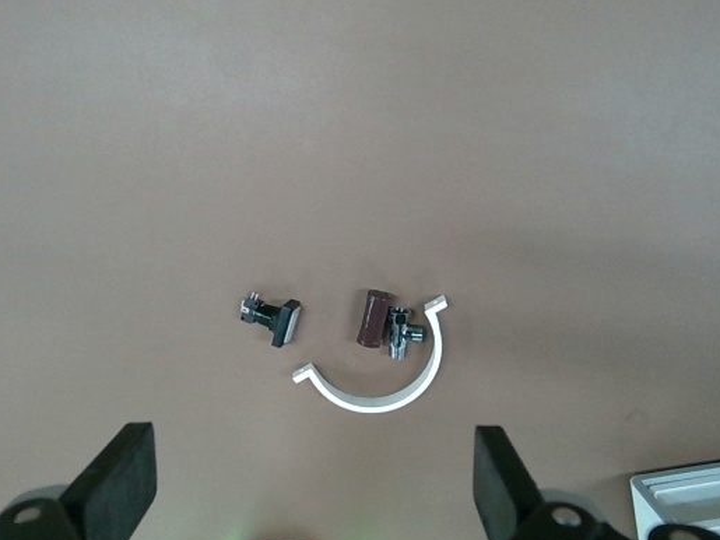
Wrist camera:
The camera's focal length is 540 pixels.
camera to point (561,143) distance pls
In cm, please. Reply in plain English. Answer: About 58.4 cm.
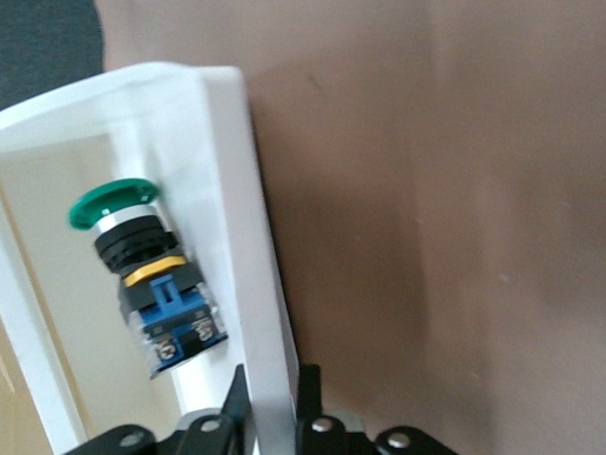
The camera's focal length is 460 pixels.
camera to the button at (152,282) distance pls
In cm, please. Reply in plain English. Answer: About 19.6 cm.
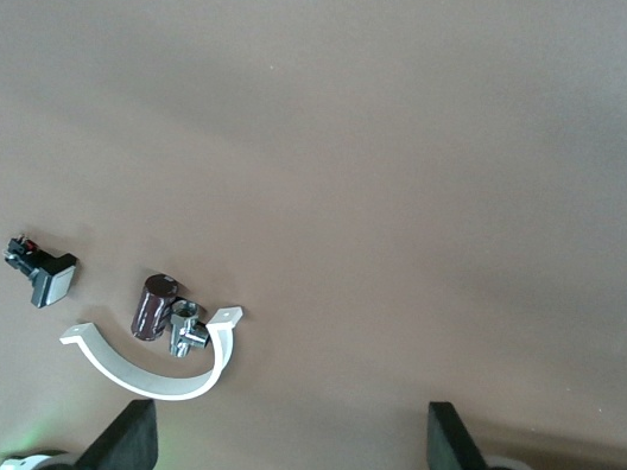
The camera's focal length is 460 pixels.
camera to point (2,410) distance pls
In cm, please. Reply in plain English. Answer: About 57.3 cm.
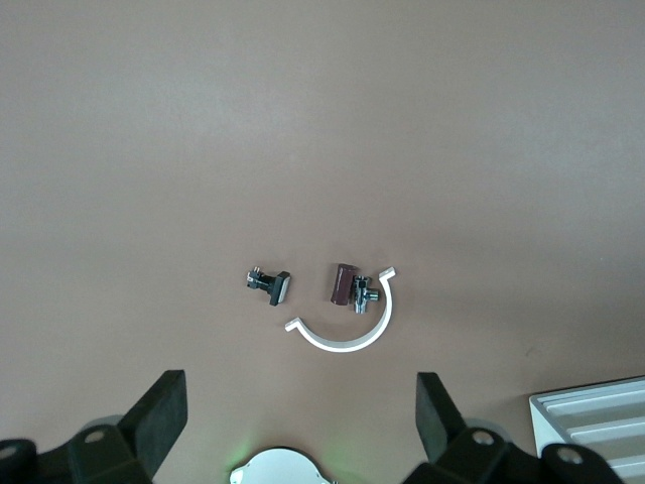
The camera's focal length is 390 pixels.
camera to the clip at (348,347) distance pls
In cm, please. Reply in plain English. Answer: About 63.5 cm.
